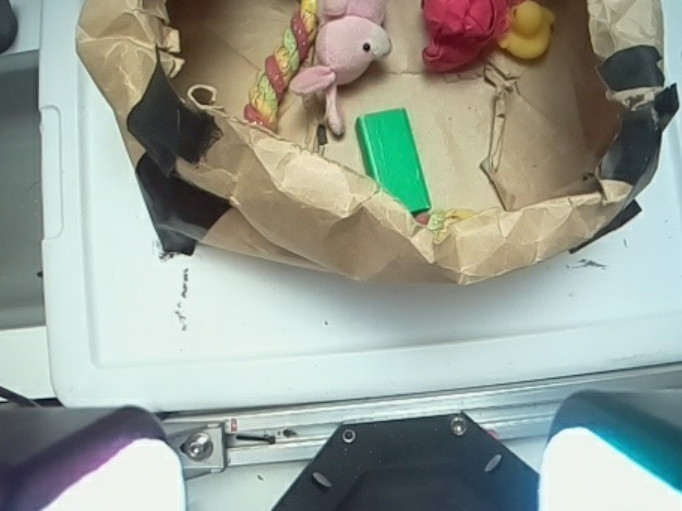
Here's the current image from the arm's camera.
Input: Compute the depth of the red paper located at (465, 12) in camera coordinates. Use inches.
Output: Roughly 10.0 inches
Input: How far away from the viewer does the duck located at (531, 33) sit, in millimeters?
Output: Roughly 280 millimeters
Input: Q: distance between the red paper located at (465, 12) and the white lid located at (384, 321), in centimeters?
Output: Roughly 17.2 centimeters
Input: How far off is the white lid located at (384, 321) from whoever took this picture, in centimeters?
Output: Roughly 28.5 centimeters
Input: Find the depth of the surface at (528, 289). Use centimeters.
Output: Roughly 28.6 centimeters
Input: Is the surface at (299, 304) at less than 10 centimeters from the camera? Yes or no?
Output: No
